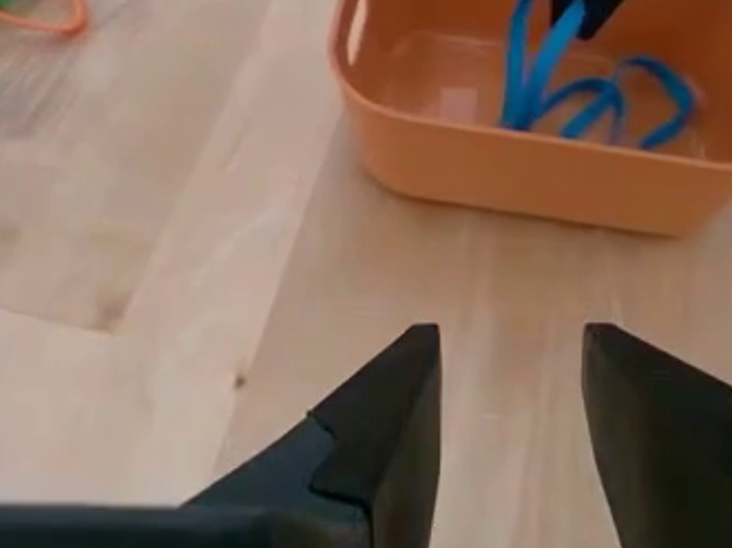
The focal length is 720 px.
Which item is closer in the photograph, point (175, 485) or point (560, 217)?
point (175, 485)

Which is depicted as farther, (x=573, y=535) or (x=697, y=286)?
(x=697, y=286)

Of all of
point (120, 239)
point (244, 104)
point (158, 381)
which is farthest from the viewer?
point (244, 104)

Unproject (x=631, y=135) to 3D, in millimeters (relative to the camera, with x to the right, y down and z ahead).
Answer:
(106, -55, 273)

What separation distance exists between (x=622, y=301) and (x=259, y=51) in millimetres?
178

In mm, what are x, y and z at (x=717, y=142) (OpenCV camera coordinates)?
(137, -51, 264)

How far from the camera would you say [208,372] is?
240mm

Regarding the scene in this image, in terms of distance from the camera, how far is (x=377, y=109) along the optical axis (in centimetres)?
21.1

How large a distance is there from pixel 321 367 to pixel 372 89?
0.363 feet

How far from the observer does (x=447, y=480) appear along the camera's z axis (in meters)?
0.22

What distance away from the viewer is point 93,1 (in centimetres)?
31.6

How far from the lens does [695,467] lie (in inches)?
2.62

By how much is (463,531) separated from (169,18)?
0.24 meters

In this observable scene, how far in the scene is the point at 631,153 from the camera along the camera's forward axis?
203mm

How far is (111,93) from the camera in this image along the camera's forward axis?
0.29 m

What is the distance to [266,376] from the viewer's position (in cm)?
23.9

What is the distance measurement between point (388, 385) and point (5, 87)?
270 millimetres
